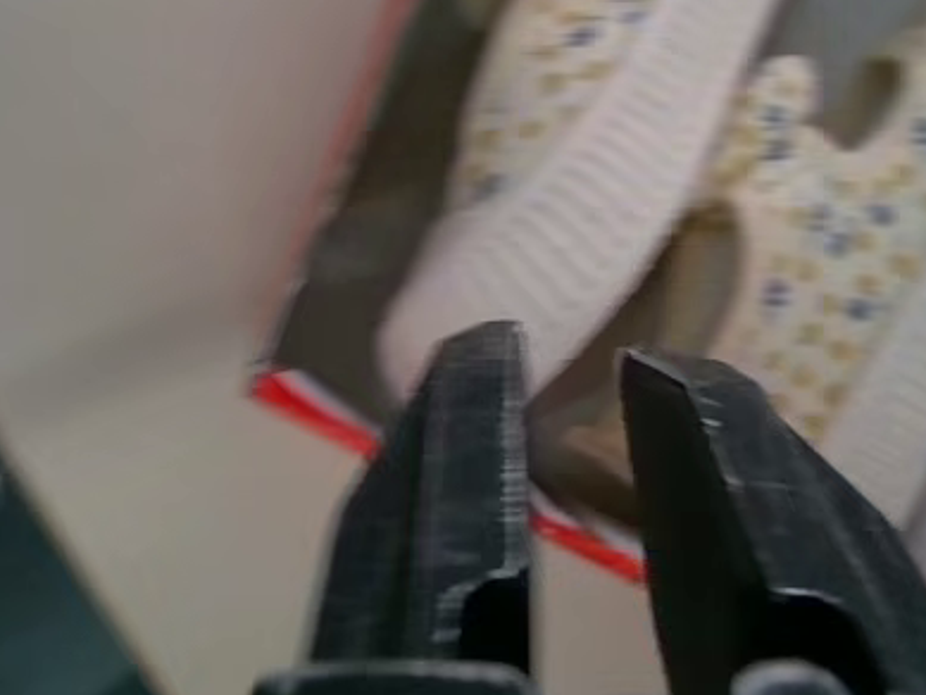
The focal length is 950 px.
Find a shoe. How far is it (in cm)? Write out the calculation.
Position in the image: (622, 48)
Opposite edges: (497, 31), (718, 132)
Apparent size = sqrt((718 - 497)^2 + (132 - 31)^2) = 243 px
Real size ≈ 4.5 cm
Distance = focal length * real size / apparent size = 950 * 4.5 / 243 = 17.6 cm
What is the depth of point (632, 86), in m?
0.167
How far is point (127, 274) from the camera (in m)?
0.198
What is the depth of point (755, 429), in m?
0.079
